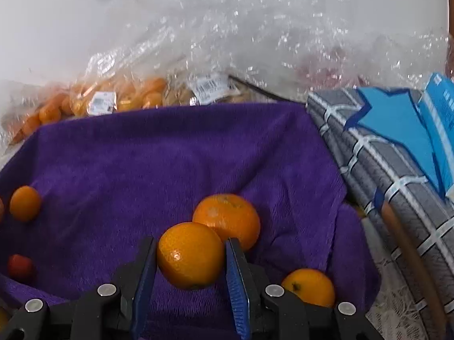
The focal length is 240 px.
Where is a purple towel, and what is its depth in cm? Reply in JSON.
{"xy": [114, 179], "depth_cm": 22.6}
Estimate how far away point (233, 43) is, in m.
0.28
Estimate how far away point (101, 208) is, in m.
0.20
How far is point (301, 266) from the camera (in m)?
0.13
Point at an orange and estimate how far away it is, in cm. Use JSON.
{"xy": [231, 215], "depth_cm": 13.8}
